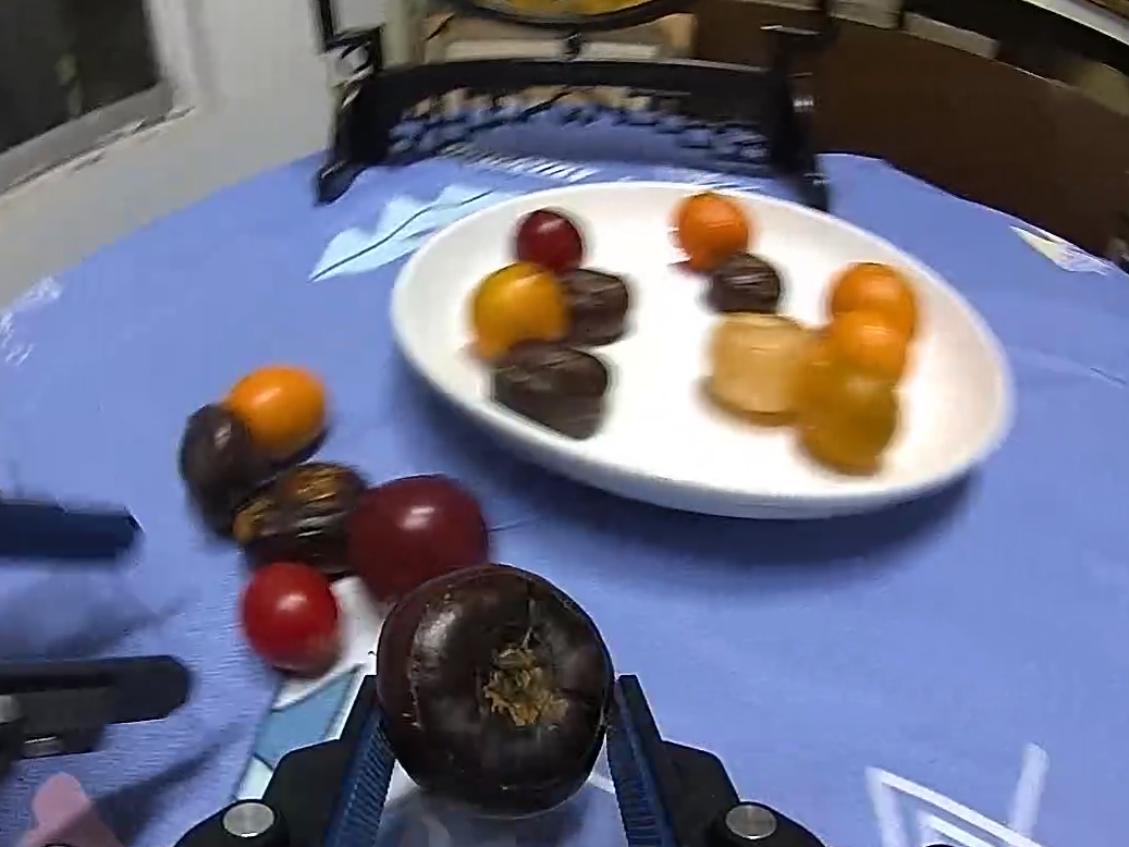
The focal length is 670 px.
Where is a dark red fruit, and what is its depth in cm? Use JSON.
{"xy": [550, 237], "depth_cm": 28.1}
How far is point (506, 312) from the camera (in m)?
0.23
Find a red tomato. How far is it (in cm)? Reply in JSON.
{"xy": [290, 611], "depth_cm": 16.6}
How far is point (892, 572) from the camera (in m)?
0.19
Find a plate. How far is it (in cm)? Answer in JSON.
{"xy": [664, 449], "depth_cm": 22.3}
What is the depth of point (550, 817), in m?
0.15
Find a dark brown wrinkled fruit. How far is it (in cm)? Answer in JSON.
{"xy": [495, 675], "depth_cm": 10.5}
